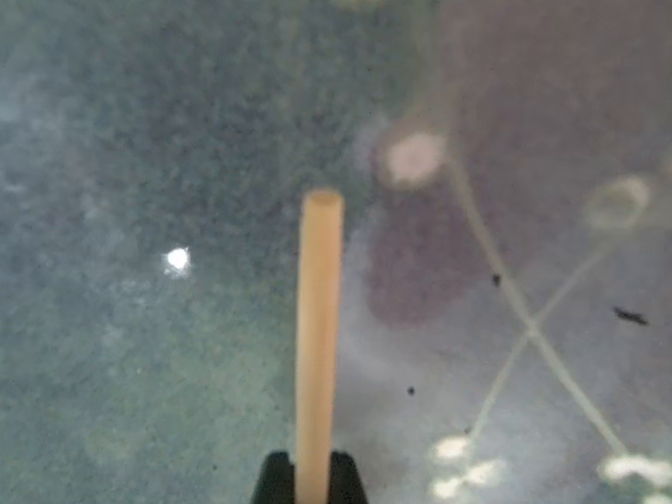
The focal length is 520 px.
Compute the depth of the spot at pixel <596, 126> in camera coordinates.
~7.6 centimetres.

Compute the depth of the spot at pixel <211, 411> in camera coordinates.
~10.5 centimetres.

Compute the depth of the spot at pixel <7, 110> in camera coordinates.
~6.1 centimetres.

